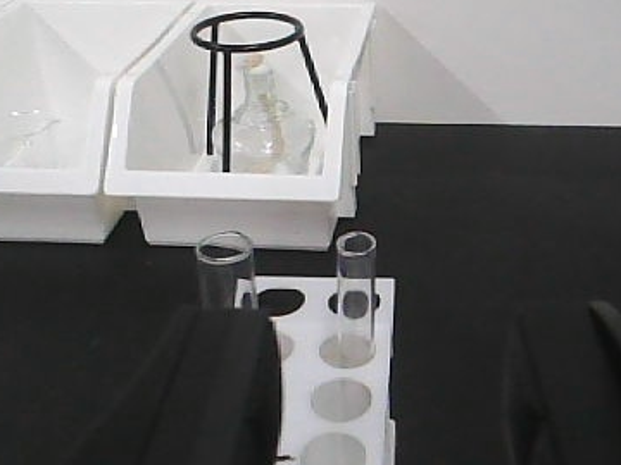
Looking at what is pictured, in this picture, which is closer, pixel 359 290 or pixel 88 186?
pixel 359 290

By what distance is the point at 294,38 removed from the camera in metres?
0.592

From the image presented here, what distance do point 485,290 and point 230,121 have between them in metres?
0.208

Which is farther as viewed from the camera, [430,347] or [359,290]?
[430,347]

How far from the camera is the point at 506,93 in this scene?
73.0 cm

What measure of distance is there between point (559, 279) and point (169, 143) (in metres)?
0.300

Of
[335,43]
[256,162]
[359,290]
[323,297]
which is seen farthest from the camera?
[335,43]

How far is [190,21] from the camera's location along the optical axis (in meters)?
0.690

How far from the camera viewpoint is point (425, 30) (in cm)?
71.1

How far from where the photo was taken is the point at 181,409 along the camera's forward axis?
92 mm

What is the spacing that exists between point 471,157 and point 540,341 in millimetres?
605

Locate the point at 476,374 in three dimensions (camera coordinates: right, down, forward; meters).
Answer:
(0.092, 0.079, 0.480)

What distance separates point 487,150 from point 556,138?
0.210ft

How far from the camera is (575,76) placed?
71.1 centimetres

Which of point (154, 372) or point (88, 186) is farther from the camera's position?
point (88, 186)

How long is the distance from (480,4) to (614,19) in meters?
0.112

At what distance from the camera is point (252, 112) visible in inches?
24.62

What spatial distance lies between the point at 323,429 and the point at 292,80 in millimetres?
375

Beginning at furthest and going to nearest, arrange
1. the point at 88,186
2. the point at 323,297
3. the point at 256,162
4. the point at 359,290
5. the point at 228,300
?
the point at 256,162
the point at 88,186
the point at 323,297
the point at 359,290
the point at 228,300

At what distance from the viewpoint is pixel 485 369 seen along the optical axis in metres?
0.484

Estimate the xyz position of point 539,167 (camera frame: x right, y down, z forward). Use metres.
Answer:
(0.183, -0.051, 0.672)

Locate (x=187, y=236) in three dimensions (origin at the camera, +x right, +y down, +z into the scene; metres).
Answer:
(-0.084, 0.002, 0.601)

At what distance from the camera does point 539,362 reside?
9.8 centimetres
